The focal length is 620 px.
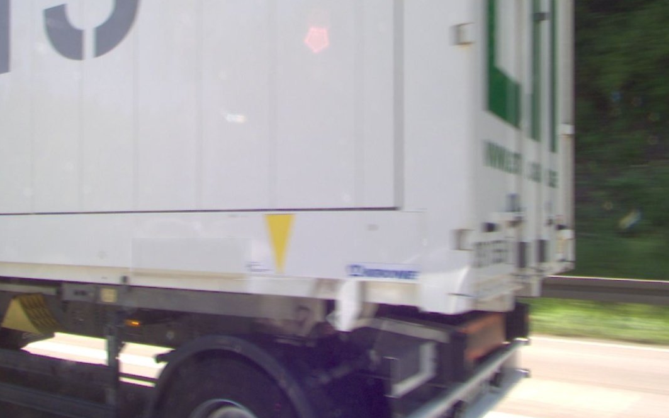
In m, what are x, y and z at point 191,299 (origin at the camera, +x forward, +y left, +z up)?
(2.86, 0.67, -0.41)

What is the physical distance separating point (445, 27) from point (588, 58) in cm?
49

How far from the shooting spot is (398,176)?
2323 millimetres

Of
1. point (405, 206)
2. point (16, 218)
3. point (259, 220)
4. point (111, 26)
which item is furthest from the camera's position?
point (16, 218)

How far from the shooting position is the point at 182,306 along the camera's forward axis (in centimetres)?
286

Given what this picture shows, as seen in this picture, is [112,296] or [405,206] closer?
[405,206]

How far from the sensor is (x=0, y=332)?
12.9 ft

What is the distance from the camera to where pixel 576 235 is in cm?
203

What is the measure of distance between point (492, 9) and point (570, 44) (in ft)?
0.96

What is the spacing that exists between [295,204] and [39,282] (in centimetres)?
187

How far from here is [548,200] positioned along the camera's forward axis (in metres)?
2.08

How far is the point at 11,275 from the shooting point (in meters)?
3.48

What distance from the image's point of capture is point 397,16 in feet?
7.72

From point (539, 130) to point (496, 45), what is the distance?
1.08ft

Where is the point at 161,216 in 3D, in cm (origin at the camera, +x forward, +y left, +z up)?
(287, 82, -3)

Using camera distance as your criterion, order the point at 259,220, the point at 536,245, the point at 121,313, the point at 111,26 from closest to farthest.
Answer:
the point at 536,245 < the point at 259,220 < the point at 111,26 < the point at 121,313

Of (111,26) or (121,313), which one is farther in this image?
(121,313)

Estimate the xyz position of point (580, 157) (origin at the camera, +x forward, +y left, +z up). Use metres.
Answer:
(2.04, -0.79, 0.16)

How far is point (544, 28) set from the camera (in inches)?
83.0

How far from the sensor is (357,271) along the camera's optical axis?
2.39 metres

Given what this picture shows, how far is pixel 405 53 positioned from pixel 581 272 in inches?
38.2

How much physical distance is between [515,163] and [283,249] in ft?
3.18

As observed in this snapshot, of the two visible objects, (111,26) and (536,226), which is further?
(111,26)
